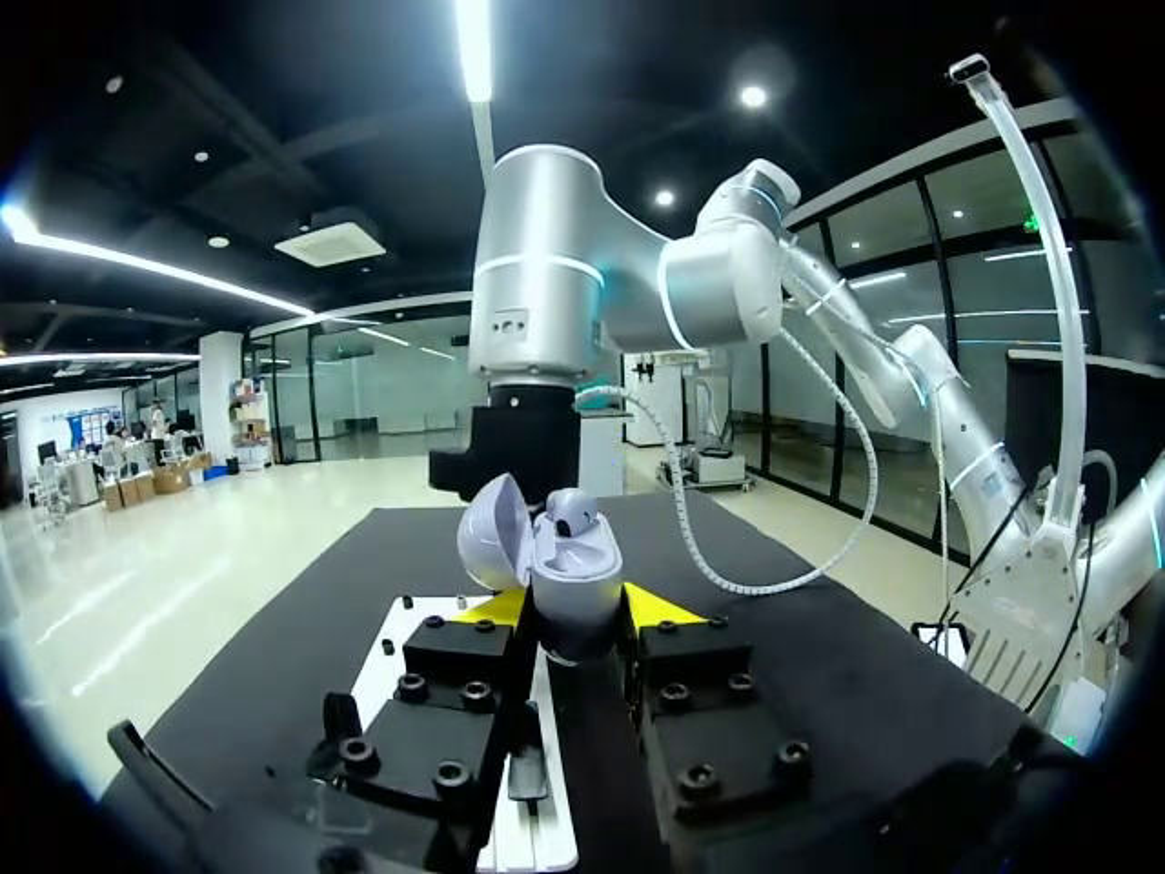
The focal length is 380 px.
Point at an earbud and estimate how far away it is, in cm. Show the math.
Position in the image: (572, 508)
Opposite edges: (572, 488), (572, 536)
Size in pixels = 536 - 488 = 48 px
True size ≈ 1.4 cm
Distance = focal length × true size / size in pixels = 380 × 1.4 / 48 = 11.1 cm
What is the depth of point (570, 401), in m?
0.27
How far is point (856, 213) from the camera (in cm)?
209.1
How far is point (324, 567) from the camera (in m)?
0.43
